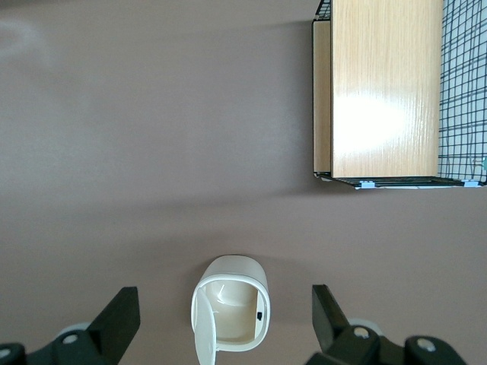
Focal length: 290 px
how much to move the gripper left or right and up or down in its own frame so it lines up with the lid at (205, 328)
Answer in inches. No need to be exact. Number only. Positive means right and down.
[-2, 9]
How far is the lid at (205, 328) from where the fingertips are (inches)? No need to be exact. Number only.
15
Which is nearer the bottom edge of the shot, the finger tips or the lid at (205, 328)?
the lid at (205, 328)
